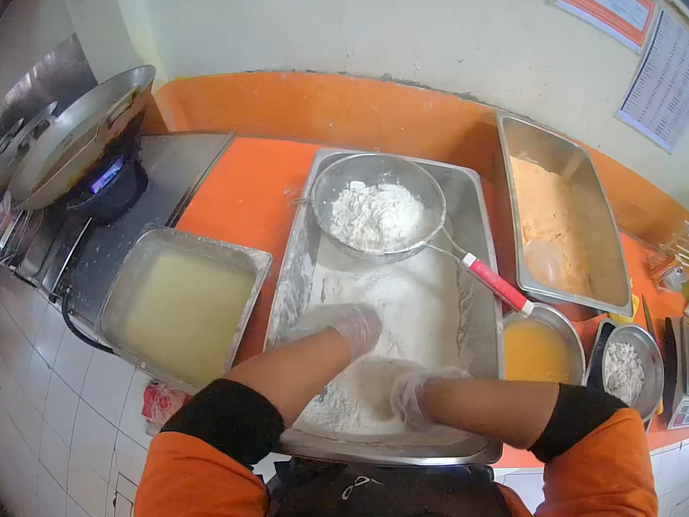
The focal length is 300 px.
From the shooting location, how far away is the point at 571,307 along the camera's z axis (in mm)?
442

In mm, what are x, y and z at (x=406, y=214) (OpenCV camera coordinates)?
(105, -75, 499)

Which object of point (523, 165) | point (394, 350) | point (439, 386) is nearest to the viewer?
point (439, 386)

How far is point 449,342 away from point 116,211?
89.4 cm

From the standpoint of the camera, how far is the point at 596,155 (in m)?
0.595

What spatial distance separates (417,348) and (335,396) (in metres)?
0.166

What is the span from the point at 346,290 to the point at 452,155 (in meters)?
0.652

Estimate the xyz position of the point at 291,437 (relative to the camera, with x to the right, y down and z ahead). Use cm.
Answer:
(-8.0, 26.6, 38.0)

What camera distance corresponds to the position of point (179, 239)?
510 mm

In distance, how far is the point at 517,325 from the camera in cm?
48.7

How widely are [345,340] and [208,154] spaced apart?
29.47 inches

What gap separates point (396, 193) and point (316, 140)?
56.7cm

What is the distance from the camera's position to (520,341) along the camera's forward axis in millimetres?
483

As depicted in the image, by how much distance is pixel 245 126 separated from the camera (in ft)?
3.209

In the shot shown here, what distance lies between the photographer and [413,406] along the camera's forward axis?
31.3 centimetres

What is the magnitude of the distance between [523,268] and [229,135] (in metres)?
0.845

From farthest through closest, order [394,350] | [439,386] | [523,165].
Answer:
[523,165] → [394,350] → [439,386]

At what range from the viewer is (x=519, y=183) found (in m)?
0.706

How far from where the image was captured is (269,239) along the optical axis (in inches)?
25.02

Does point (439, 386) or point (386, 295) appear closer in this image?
point (439, 386)

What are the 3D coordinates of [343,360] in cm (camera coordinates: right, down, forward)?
(-0.2, 12.6, 35.4)

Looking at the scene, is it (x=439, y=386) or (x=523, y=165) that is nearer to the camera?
(x=439, y=386)
